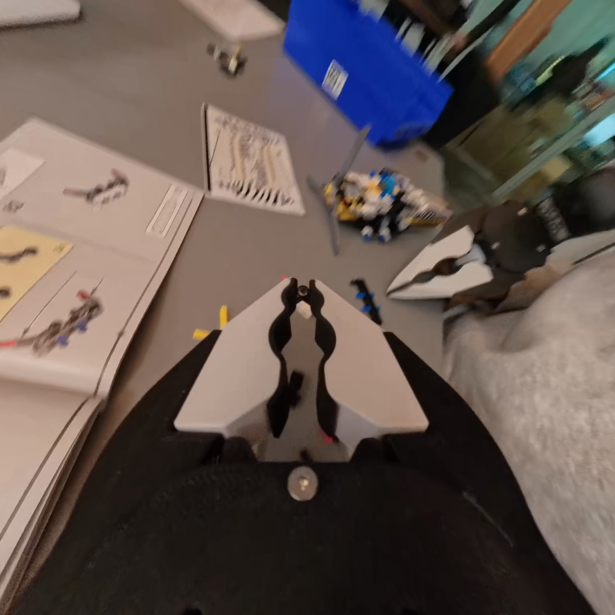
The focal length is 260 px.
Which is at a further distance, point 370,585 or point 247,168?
point 247,168

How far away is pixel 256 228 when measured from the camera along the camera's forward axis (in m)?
0.252

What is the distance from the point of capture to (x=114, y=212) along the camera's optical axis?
192 mm

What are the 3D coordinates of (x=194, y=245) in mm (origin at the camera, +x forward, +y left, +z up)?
(213, 93, 51)

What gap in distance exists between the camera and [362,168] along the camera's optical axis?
0.417 meters

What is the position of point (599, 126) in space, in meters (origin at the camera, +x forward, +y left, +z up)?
(2.868, -3.246, 2.014)

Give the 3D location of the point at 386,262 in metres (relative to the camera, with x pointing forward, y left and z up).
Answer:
(0.325, -0.099, 0.056)

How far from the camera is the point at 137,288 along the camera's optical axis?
0.549 ft

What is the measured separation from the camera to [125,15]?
1.035ft

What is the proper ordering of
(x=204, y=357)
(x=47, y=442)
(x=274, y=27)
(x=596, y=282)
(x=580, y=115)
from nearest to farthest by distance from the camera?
(x=204, y=357) < (x=47, y=442) < (x=596, y=282) < (x=274, y=27) < (x=580, y=115)

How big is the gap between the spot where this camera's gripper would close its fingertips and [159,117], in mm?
258

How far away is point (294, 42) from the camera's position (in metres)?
0.471

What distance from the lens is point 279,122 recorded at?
36.6 centimetres

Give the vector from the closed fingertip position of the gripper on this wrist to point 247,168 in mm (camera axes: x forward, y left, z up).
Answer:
(135, 67, 141)

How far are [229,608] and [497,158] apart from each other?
5.131 metres

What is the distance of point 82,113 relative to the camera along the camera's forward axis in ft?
0.728

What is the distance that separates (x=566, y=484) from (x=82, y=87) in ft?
1.653

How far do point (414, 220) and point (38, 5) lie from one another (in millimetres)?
449

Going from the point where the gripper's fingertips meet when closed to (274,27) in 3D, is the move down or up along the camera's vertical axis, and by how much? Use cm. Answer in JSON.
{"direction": "up", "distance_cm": 55.1}

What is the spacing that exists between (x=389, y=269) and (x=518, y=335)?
0.148m

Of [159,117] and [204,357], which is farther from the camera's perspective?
[159,117]

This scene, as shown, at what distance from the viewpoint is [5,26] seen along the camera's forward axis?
8.94 inches

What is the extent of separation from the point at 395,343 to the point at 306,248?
199 millimetres

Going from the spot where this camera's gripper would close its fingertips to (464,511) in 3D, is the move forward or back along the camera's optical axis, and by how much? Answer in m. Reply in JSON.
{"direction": "back", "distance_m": 0.106}

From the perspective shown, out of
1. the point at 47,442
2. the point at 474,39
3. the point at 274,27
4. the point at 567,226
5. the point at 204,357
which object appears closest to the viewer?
the point at 204,357

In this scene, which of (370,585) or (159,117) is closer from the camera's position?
(370,585)

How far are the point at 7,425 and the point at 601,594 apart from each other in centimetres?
32.1
